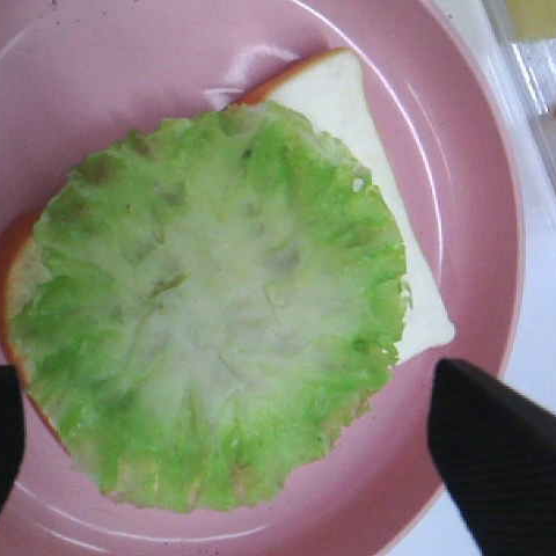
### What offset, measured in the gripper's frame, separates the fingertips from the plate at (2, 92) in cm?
left by 5.9, then up by 5.8, then forward by 5.9

